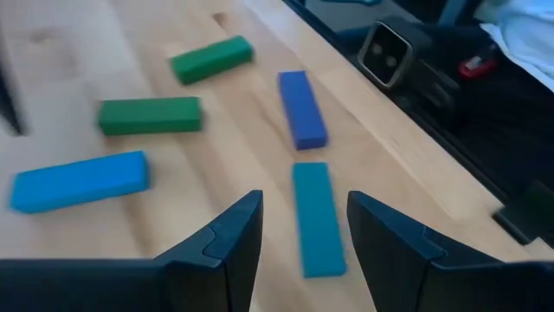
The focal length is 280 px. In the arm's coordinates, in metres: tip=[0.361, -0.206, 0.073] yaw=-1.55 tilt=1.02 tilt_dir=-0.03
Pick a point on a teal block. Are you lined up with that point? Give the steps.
Teal block: at (316, 216)
Going straight down, the gripper lands at: (286, 268)
Error right in the picture: about 0.018 m
Error up in the picture: about 0.027 m
Picture right, in the arm's axes = (cos(yaw), sin(yaw)) = (cos(-1.55), sin(-1.55)) = (0.021, -1.000)
Picture up, in the arm's axes = (-sin(yaw), cos(yaw)) = (1.000, 0.021)
Move = error right * picture right + error up * picture up = 0.018 * (0.021, -1.000) + 0.027 * (1.000, 0.021) = (0.027, -0.017) m
Target = tip + move = (0.361, -0.206) + (0.027, -0.017) = (0.388, -0.223) m
Distance to move = sqrt(0.027^2 + (-0.017)^2) = 0.032 m
Lined up (within 0.02 m)? 0.032 >= 0.02, so no
